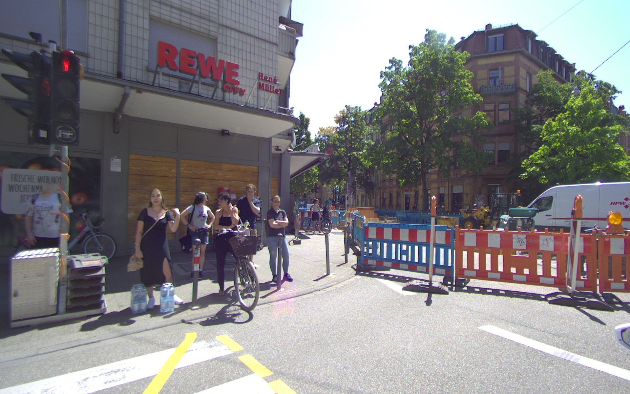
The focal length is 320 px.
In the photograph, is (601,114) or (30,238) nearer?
(30,238)

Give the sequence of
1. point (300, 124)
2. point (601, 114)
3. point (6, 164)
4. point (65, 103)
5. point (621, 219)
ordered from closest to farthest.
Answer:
point (65, 103) < point (6, 164) < point (300, 124) < point (621, 219) < point (601, 114)

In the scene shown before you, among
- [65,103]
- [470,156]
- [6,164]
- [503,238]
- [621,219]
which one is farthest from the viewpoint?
[470,156]

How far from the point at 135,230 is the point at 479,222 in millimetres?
19236

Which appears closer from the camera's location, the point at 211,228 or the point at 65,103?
the point at 65,103

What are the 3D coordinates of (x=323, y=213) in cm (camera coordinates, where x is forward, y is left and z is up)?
(1563, -31, -67)

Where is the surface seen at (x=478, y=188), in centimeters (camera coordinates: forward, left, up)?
(3169, -1582, 99)

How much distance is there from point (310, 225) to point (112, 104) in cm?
1101

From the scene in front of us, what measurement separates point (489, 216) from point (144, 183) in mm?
19925

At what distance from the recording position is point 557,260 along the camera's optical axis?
8.60m

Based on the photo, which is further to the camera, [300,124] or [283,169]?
[283,169]

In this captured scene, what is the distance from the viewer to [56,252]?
4.66 meters

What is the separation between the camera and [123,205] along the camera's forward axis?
7950 millimetres

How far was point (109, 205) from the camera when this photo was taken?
7.87 meters

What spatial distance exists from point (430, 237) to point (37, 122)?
29.2 ft

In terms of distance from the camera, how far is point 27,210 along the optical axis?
22.8 feet

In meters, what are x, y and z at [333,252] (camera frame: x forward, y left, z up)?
(9.38, -0.46, -1.48)

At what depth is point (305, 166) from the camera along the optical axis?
20398 mm

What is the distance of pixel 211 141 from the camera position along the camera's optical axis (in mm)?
9334

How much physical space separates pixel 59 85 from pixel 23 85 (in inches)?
138

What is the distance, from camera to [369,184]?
51.7m

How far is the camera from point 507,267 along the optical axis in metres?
7.61

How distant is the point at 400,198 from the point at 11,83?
149 feet
